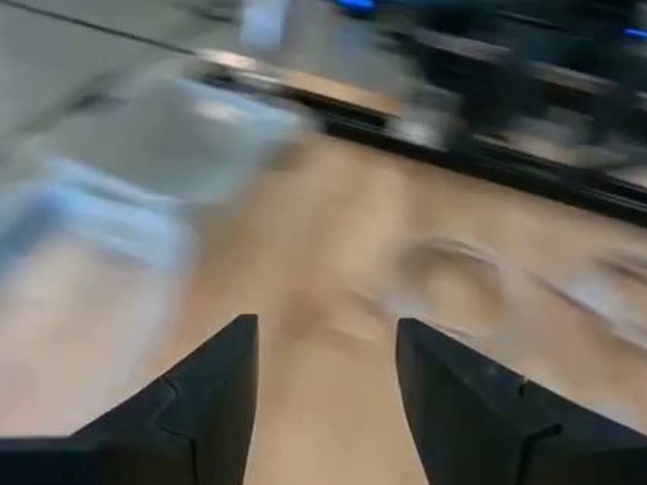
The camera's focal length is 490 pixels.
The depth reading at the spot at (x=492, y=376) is 7.8 centimetres.
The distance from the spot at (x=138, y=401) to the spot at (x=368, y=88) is 68.6 centimetres.
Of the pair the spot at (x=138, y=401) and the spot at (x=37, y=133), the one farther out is the spot at (x=37, y=133).
